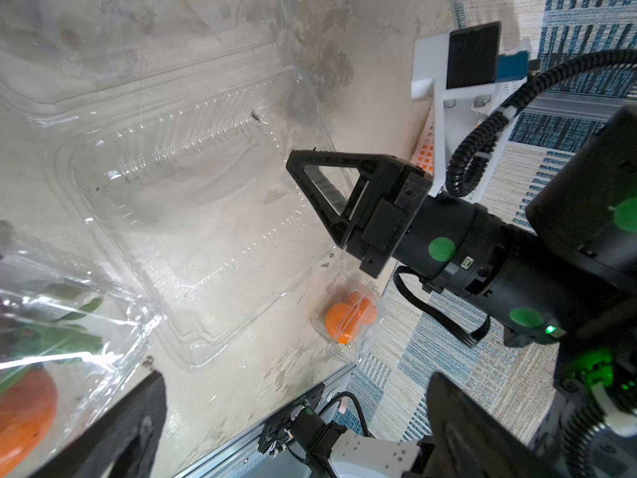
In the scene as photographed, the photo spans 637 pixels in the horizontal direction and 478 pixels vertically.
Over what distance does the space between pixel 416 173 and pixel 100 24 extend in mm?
194

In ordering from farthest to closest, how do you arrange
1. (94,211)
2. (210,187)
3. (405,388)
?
(405,388) → (210,187) → (94,211)

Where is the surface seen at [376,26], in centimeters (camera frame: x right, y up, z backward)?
(6.5, 22.4, -30.1)

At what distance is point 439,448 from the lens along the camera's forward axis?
0.321 feet

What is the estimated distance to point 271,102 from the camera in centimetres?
23.3

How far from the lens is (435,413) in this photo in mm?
100

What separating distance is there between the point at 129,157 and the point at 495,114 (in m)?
0.225

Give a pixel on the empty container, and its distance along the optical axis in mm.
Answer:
(184, 216), 214 mm

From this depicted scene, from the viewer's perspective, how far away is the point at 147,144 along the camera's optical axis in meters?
0.171

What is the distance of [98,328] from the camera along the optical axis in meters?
0.192

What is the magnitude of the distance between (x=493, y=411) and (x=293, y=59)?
0.797 m

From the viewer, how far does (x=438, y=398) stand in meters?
0.098

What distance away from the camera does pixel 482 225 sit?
0.177m

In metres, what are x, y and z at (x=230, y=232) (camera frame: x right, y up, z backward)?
(-0.088, 0.006, -0.258)

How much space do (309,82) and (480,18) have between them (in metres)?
0.414

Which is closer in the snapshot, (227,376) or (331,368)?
(227,376)

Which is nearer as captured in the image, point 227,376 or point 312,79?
point 312,79

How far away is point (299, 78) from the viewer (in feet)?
0.804
